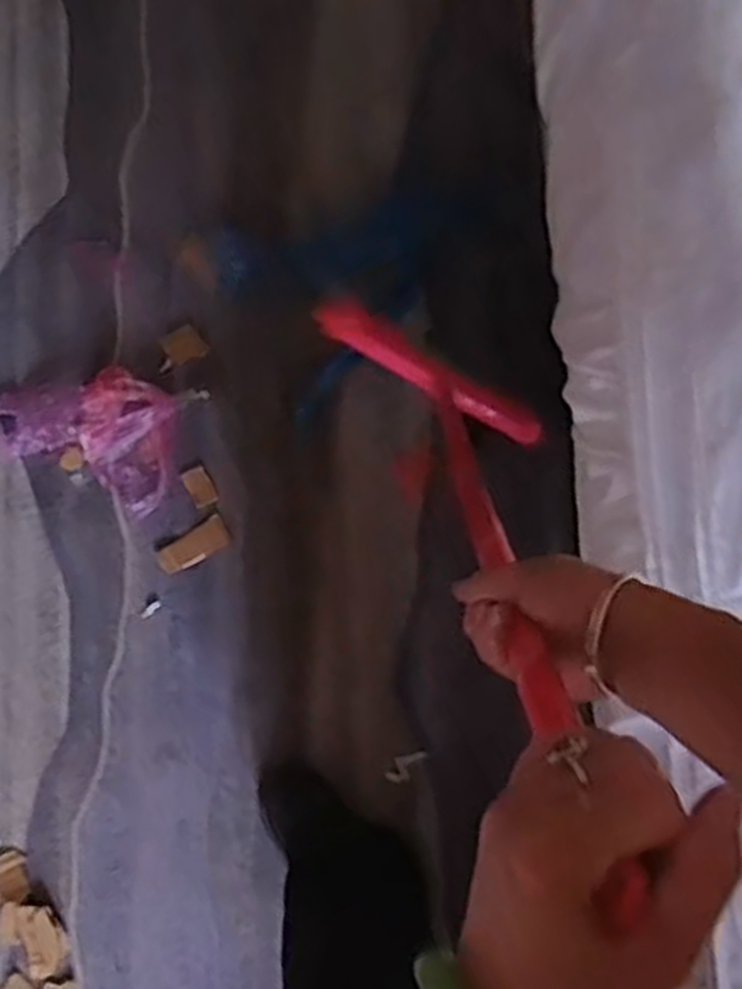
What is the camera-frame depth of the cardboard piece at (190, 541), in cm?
132.4
